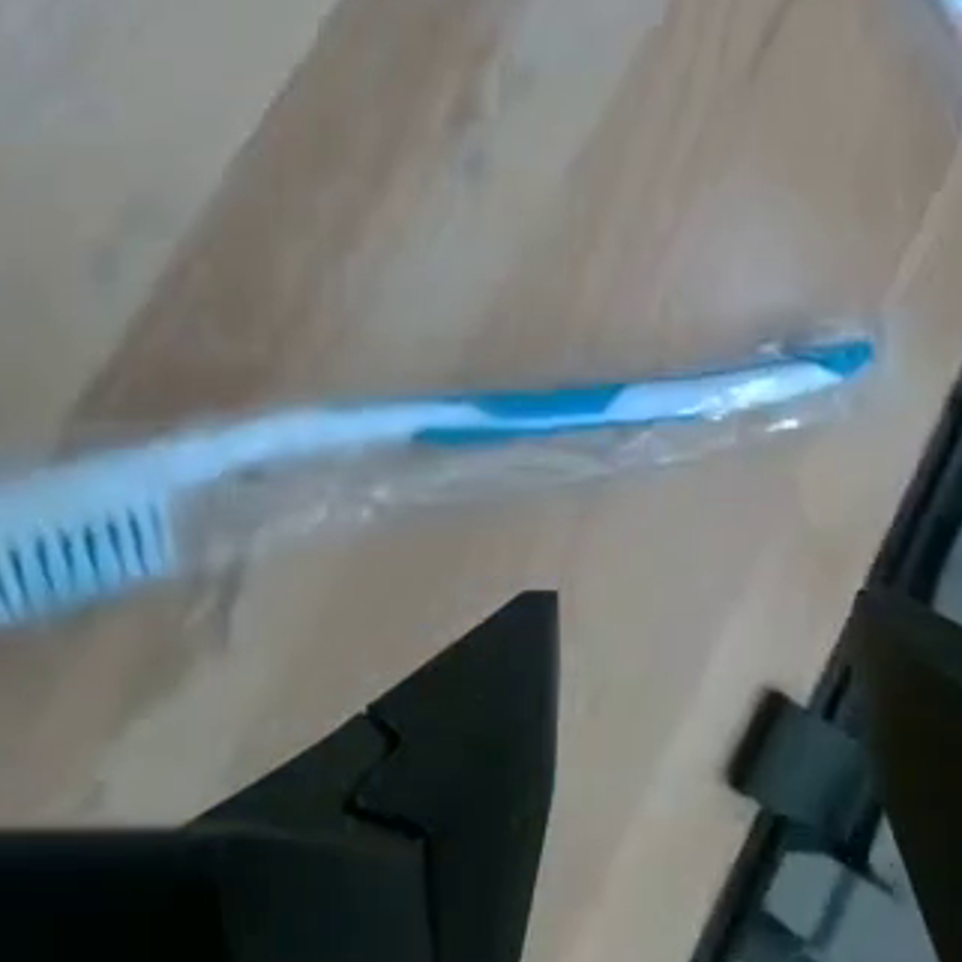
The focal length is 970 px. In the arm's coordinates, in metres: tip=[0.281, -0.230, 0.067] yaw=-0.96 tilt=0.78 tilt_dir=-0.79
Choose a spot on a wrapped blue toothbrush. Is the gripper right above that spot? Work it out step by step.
Wrapped blue toothbrush: at (370, 460)
Where the gripper would land: (379, 500)
Error right in the image ≈ -0.002 m
Error up in the image ≈ 0.008 m
Image right, in the arm's axes = (cos(yaw), sin(yaw)) = (cos(-0.96), sin(-0.96)) = (0.574, -0.819)
Image up, in the arm's axes = (-sin(yaw), cos(yaw)) = (0.819, 0.574)
Move = error right × image right + error up × image up = -0.002 × (0.574, -0.819) + 0.008 × (0.819, 0.574) = (0.005, 0.006) m
Target = tip + move = (0.281, -0.230) + (0.005, 0.006) = (0.286, -0.224) m
Distance to move = √(0.005² + 0.006²) = 0.008 m
Lined up (within 0.02 m)? 0.008 < 0.02, so yes
